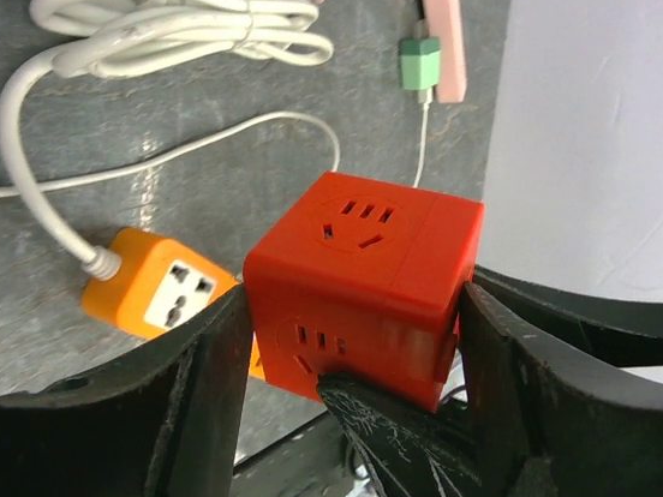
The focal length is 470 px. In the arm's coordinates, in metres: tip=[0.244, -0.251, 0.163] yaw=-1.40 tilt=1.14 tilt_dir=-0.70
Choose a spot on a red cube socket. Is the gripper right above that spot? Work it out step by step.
Red cube socket: pixel (354, 279)
Going straight down, the gripper lands at: (88, 237)
Gap right in the picture ≈ -0.018 m, ignoring height (the point only appears right of the landing spot because of the viewpoint)
Gap up in the picture ≈ 0.014 m, ignoring height (the point only appears below the landing spot because of the viewpoint)
Picture right, in the arm's axes = (cos(yaw), sin(yaw)) = (cos(-1.40), sin(-1.40)) = (0.170, -0.985)
Picture up, in the arm's axes = (-sin(yaw), cos(yaw)) = (0.985, 0.170)
Move = gap right × picture right + gap up × picture up = -0.018 × (0.170, -0.985) + 0.014 × (0.985, 0.170) = (0.011, 0.020) m
Goal = tip + move = (0.244, -0.251) + (0.011, 0.020) = (0.255, -0.231) m
Length of the move = √(0.011² + 0.020²) = 0.023 m
Lined up (within 0.02 m)? 0.023 ≥ 0.02, so no
